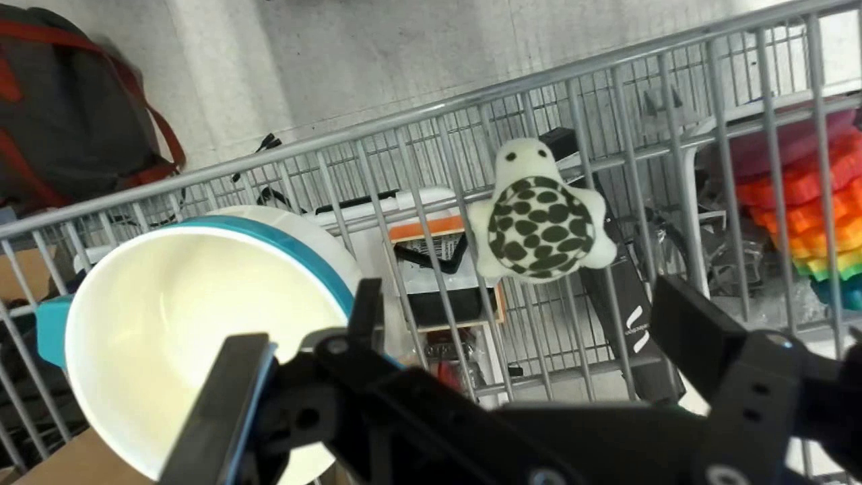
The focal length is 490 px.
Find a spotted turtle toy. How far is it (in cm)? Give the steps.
Pixel: (537, 223)
Opposite edges: (518, 139), (552, 280)
Apparent size = sqrt((552 - 518)^2 + (280 - 139)^2) = 145 px
Physical size: about 6.4 cm
Distance from the camera = focal length * physical size / apparent size = 490 * 6.4 / 145 = 21.6 cm
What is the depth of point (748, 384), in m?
0.10
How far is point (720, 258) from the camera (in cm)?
66.9
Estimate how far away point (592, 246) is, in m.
0.20
